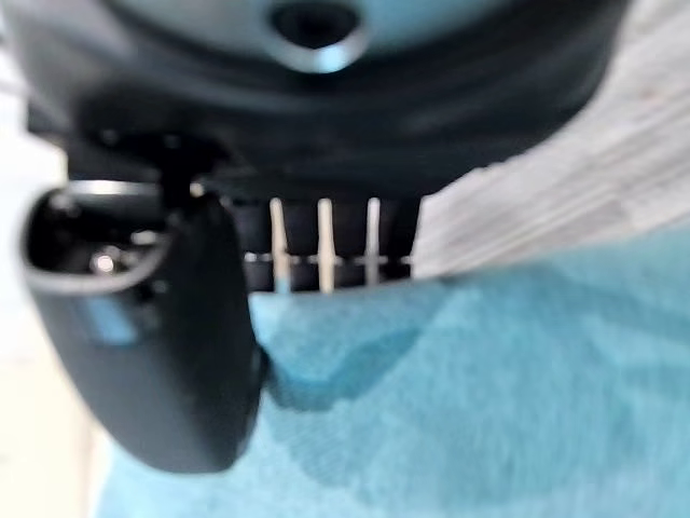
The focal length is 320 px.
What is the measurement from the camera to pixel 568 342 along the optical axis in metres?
0.088

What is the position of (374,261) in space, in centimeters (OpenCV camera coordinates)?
(1.5, -0.4, 16.0)

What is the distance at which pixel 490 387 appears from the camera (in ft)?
0.293

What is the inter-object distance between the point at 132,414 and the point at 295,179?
6.9 cm

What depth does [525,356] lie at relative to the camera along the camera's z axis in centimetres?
9.0

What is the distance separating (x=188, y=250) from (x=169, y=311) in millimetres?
13

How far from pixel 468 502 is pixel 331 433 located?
4.0cm

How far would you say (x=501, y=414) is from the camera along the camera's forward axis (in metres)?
0.086

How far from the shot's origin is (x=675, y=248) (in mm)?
96

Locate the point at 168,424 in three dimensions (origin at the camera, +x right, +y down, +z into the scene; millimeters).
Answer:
(-44, 39, 82)

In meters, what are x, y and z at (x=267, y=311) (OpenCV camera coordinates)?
(-0.030, 0.017, 0.129)

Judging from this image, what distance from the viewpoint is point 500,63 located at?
0.157 feet

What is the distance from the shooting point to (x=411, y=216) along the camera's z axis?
151 millimetres

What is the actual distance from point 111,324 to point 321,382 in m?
0.063

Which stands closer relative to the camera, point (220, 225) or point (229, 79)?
point (229, 79)

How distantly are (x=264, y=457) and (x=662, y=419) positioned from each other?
10.6 centimetres

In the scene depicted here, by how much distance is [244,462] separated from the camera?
0.345 ft

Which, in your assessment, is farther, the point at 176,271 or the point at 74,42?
the point at 176,271

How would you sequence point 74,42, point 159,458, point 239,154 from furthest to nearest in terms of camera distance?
1. point 159,458
2. point 239,154
3. point 74,42

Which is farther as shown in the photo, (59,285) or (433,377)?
(433,377)

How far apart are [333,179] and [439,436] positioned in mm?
74

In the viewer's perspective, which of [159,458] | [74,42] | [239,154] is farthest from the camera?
[159,458]

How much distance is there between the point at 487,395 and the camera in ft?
0.291
